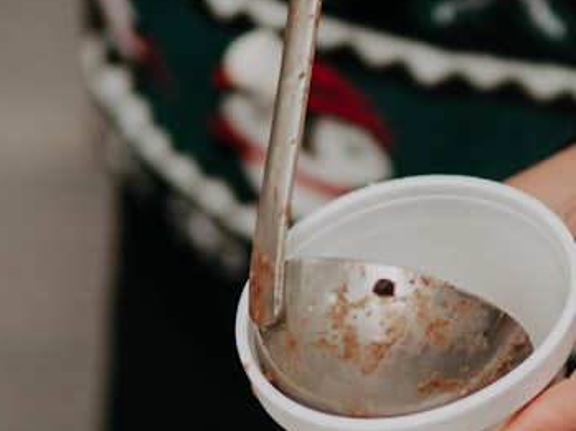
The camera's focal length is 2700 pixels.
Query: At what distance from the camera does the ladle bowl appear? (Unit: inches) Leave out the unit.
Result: 27
